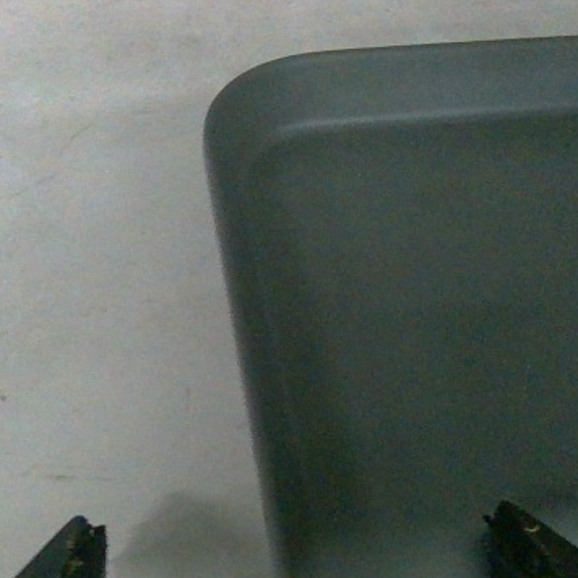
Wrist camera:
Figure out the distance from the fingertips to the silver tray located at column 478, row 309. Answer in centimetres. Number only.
6.8
